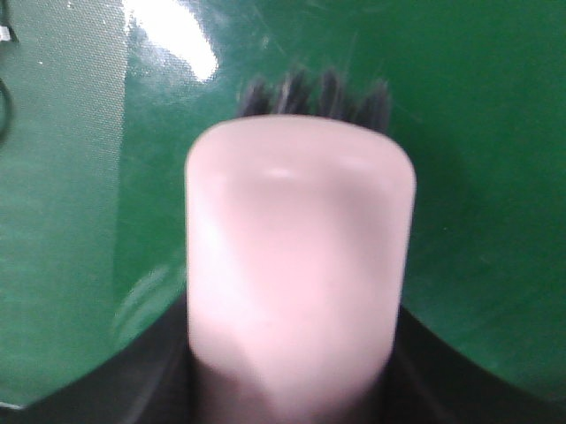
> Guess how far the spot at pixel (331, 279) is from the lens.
Approximately 83 millimetres
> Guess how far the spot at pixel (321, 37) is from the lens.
Approximately 192 millimetres
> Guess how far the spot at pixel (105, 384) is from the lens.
Approximately 75 millimetres
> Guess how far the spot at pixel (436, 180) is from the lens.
Approximately 208 millimetres
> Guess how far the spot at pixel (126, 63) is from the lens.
Approximately 202 millimetres
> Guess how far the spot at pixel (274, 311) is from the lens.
Approximately 83 millimetres
